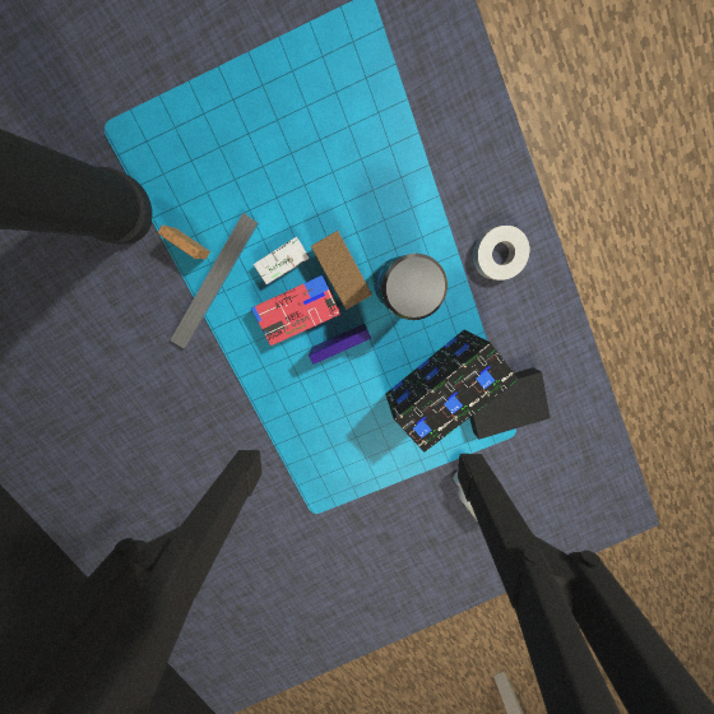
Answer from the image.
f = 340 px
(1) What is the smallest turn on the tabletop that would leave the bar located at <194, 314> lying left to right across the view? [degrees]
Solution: 56°.
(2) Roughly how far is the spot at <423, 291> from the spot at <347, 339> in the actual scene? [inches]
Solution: 5 inches.
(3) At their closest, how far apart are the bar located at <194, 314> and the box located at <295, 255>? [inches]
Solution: 1 inch.
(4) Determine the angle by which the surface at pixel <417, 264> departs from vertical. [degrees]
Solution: 89°.
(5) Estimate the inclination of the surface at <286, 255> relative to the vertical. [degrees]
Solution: 90°.
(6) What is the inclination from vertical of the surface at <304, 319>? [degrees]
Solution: 90°.
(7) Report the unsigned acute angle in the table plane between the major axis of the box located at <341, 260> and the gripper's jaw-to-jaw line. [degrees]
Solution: 61°.
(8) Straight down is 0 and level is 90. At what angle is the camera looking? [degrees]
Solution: 14°.
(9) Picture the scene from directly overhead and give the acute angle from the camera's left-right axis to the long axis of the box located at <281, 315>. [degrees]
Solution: 24°.
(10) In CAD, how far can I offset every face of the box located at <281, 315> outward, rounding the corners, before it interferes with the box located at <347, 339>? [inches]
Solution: 1 inch.
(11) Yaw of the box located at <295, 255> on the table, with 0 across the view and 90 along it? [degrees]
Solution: 31°.
